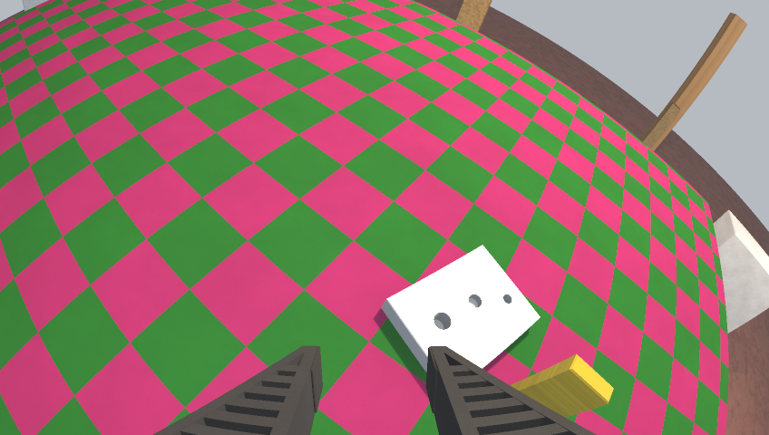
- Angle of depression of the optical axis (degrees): 50°
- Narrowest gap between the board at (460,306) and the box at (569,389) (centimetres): 2 cm
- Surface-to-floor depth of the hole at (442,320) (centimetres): 1 cm
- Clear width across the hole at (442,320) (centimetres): 1 cm
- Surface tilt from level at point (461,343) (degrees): 0°
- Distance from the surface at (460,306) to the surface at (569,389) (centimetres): 8 cm
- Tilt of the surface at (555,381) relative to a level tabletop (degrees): 89°
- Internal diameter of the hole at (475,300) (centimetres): 1 cm
